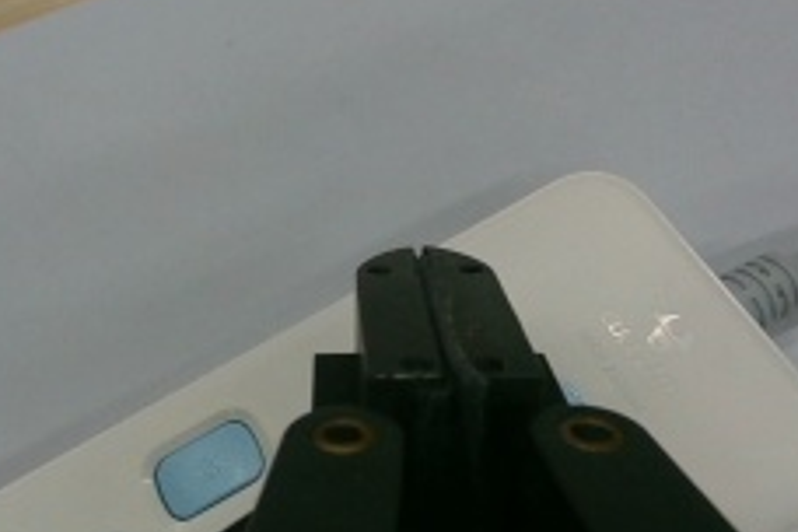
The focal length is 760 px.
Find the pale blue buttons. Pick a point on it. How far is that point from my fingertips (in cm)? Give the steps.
Where the fingertips would meet: pixel (421, 310), depth ≈ 11.4 cm
Pale blue buttons: pixel (211, 467), depth ≈ 12.7 cm
Ahead = object depth − fingertip depth = 12.7 − 11.4 = 1.3 cm
Right of the fingertips ≈ -3.4 cm
Down from the fingertips ≈ 2.7 cm
Straight-line distance = √(ahead² + right² + down²) = √(1.3² + (-3.4)² + 2.7²) = 4.5 cm
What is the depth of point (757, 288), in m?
0.14
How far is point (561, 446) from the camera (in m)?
0.07
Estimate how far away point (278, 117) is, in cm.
19.5
